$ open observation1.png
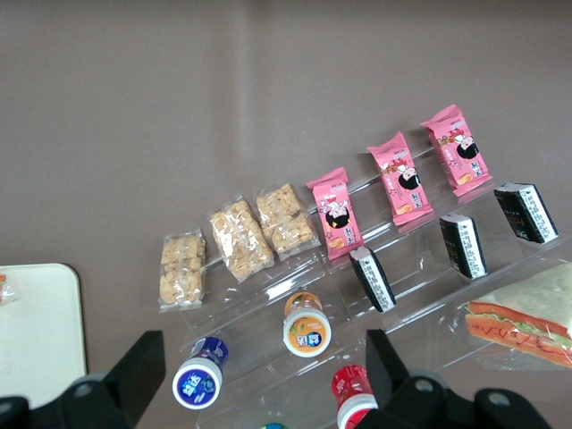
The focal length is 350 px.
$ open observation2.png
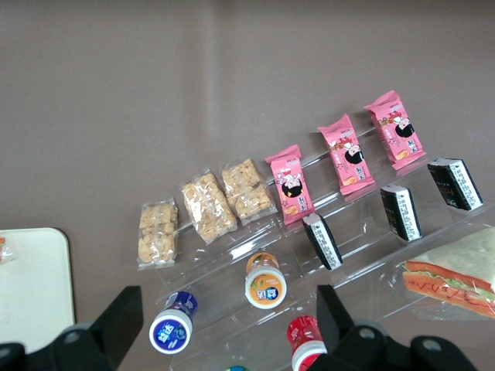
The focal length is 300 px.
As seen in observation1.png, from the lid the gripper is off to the right.
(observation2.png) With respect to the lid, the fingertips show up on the right side of the frame.
